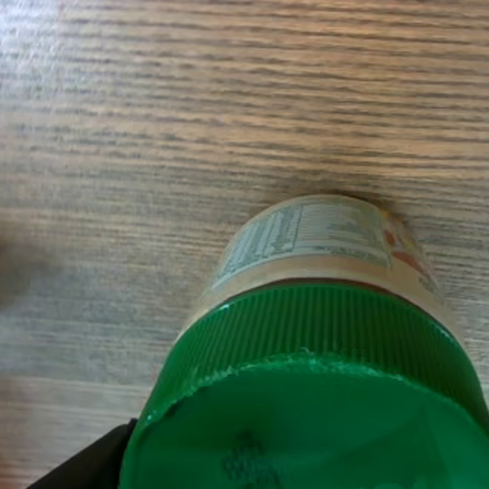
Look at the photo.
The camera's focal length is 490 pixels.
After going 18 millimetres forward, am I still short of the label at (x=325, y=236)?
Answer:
Yes
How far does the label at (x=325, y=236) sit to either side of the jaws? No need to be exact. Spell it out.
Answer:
Right: two millimetres
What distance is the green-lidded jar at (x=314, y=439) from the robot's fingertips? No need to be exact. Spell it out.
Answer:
Twenty-three millimetres
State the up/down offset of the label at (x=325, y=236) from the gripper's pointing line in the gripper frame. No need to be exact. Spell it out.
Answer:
Up: thirty-three millimetres
